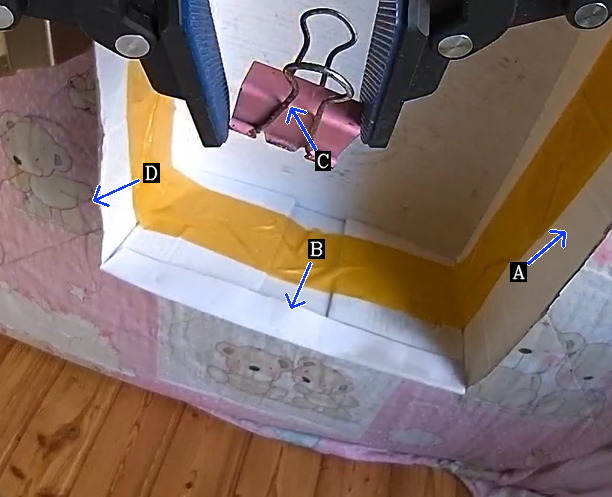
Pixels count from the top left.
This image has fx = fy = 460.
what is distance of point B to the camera 0.26 metres.
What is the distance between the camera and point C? Roughly 0.12 metres.
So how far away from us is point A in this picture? Point A sits about 0.20 metres away.
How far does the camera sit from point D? Close to 0.37 metres.
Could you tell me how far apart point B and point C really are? Around 0.16 metres.
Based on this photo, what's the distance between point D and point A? My estimate is 0.36 metres.
